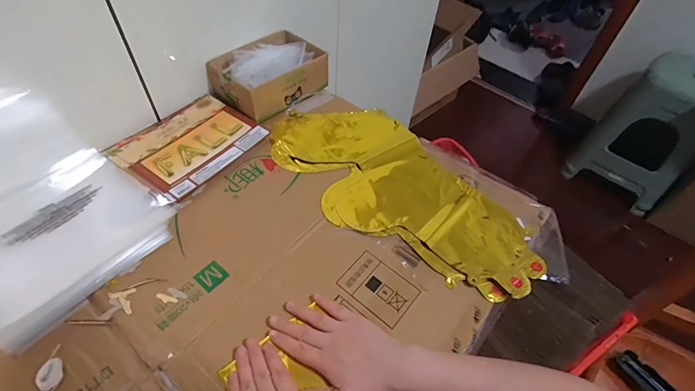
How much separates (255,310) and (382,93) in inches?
46.19

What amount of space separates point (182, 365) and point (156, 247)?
0.165 meters

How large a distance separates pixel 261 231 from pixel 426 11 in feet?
3.295

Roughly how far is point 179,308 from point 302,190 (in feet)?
0.773

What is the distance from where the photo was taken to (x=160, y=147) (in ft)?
1.933

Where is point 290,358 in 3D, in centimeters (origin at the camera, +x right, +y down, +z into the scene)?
(-6.5, 18.4, 40.6)

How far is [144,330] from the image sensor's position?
1.355 feet

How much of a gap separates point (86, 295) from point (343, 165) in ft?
1.275

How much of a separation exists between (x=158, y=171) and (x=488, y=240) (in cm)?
49.8

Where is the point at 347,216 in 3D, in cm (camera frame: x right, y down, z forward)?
(-0.1, 3.0, 53.0)

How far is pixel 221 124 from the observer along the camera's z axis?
632mm

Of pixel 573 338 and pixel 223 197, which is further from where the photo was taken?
pixel 573 338

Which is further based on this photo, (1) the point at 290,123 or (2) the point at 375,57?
(2) the point at 375,57

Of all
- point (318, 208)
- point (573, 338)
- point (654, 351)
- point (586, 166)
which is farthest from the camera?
point (586, 166)

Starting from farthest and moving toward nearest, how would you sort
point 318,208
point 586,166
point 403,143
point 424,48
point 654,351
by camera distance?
point 586,166
point 424,48
point 654,351
point 403,143
point 318,208

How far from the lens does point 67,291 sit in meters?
0.432

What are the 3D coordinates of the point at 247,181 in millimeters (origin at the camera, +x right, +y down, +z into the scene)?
(-156, -21, 569)

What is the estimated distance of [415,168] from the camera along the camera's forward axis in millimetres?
595

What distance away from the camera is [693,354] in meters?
0.823

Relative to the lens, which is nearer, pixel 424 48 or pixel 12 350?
pixel 12 350

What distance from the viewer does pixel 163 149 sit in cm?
58.6

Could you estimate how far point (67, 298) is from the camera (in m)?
0.427

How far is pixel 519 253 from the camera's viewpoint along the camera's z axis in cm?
52.1
